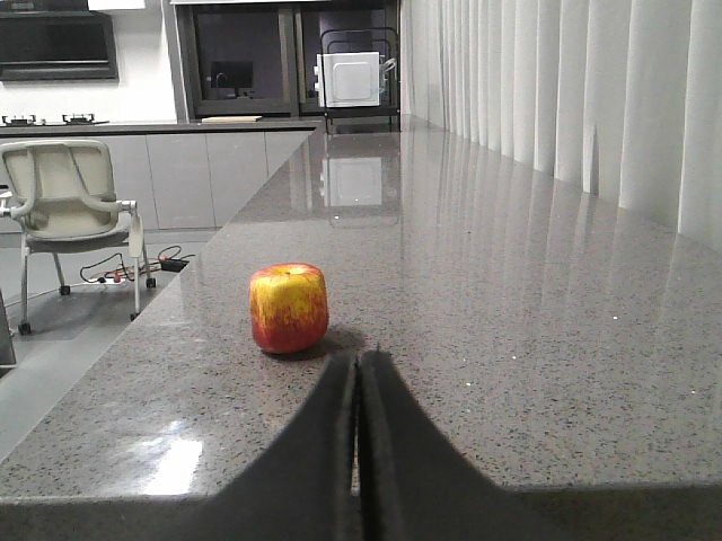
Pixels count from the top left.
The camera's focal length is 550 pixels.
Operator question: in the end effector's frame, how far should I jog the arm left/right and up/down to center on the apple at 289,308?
left: 5.2 centimetres, down: 12.4 centimetres
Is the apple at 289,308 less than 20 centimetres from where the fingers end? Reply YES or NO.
NO
